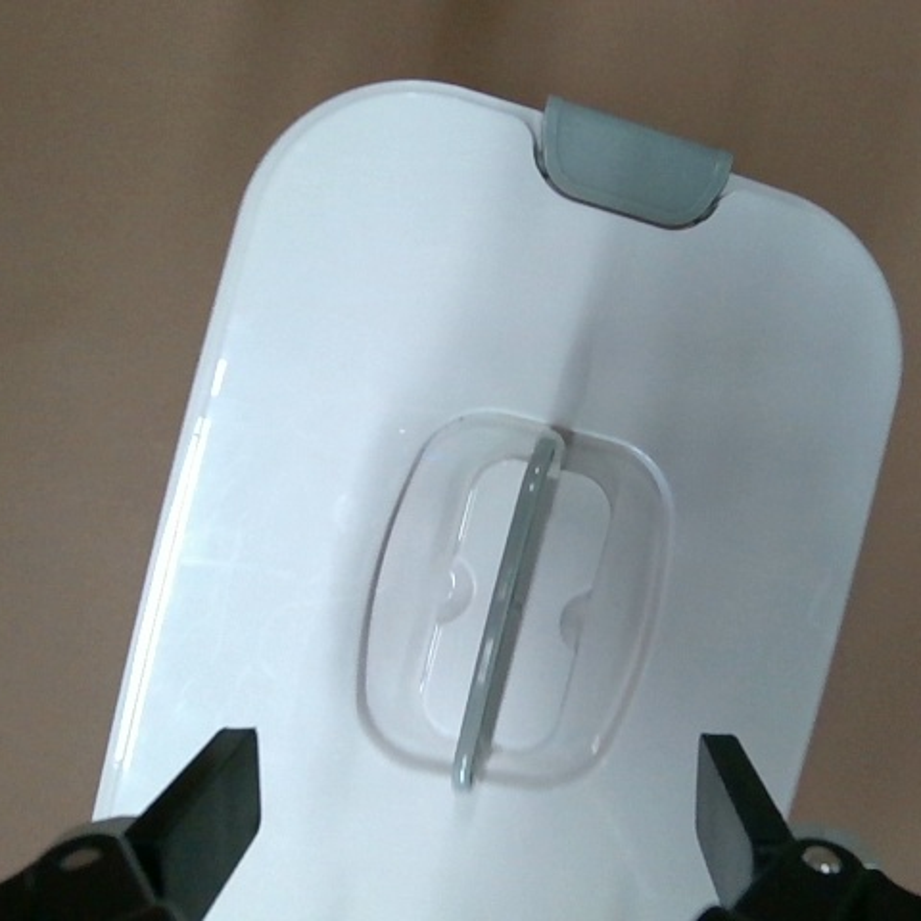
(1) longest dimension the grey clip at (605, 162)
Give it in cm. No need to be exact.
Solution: 6 centimetres.
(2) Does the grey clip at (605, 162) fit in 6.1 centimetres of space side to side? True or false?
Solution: True.
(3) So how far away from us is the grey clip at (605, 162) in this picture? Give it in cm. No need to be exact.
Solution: 25 centimetres.
